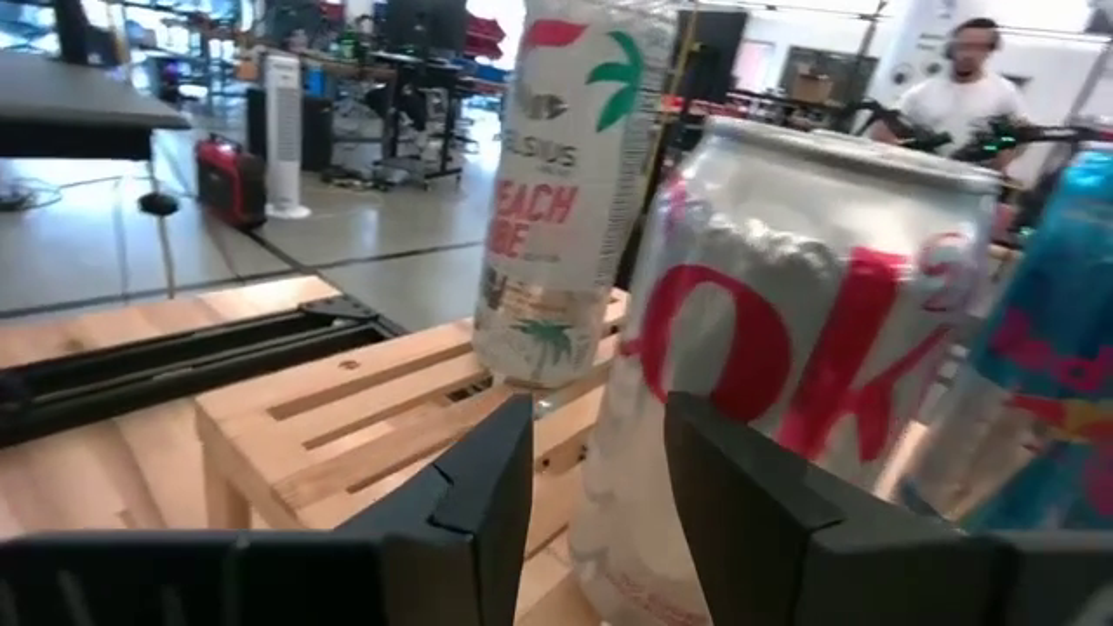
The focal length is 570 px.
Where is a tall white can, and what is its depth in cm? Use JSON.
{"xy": [597, 42], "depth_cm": 18.6}
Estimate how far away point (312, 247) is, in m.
3.10
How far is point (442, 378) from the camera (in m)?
0.24
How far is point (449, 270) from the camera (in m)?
3.19
